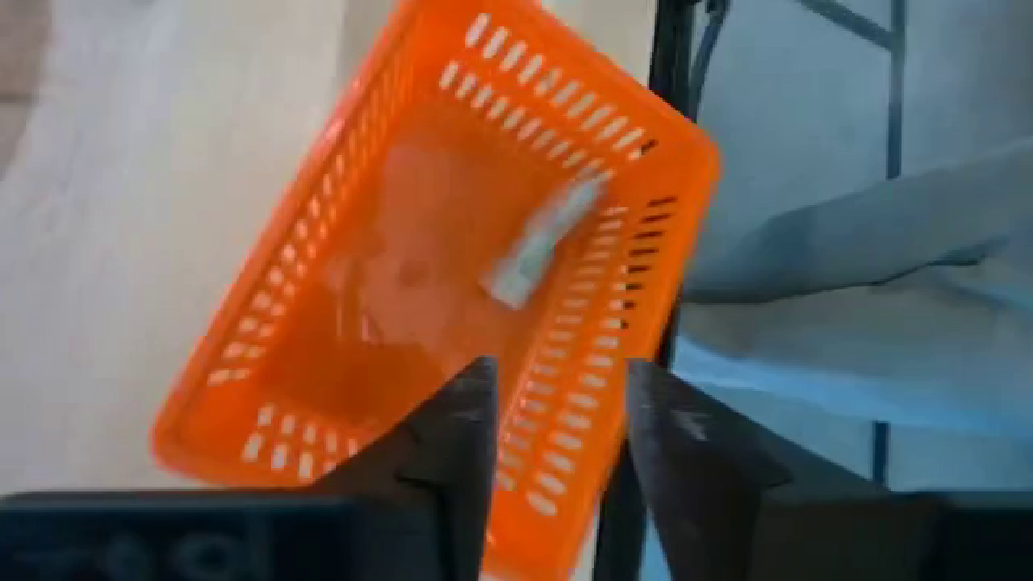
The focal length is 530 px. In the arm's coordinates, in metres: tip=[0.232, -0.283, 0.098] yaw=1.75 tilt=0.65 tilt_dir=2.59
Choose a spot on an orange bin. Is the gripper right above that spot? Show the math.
Orange bin: at (489, 112)
Where the gripper would land: (434, 375)
Offset right in the image ≈ 0.014 m
Offset up in the image ≈ 0.097 m
Image right, in the arm's axes = (cos(yaw), sin(yaw)) = (cos(1.75), sin(1.75)) = (-0.178, 0.984)
Image up, in the arm's axes = (-sin(yaw), cos(yaw)) = (-0.984, -0.178)
Move = offset right * image right + offset up * image up = 0.014 * (-0.178, 0.984) + 0.097 * (-0.984, -0.178) = (-0.098, -0.003) m
Goal = tip + move = (0.232, -0.283) + (-0.098, -0.003) = (0.134, -0.286) m
Length of the move = sqrt((-0.098)^2 + (-0.003)^2) = 0.098 m
Lined up (within 0.02 m)? 0.098 >= 0.02, so no
